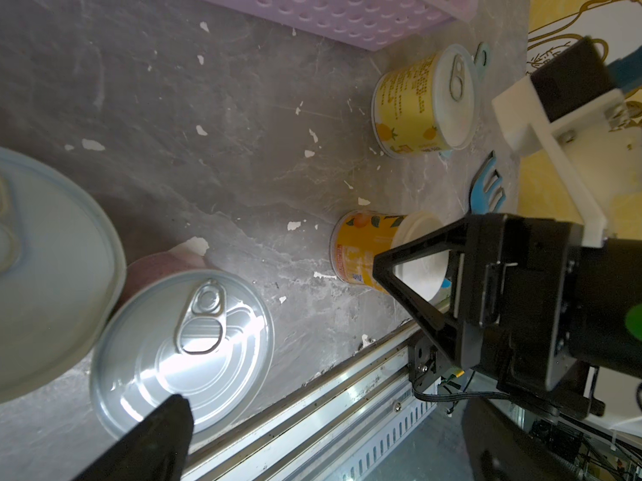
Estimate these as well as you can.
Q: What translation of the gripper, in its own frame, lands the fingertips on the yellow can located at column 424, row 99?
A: 79 millimeters to the right, 85 millimeters up, 185 millimeters forward
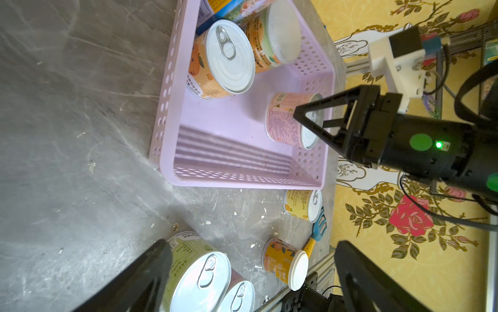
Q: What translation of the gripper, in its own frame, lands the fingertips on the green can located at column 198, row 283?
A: 56 millimeters to the left, 115 millimeters down, 45 millimeters forward
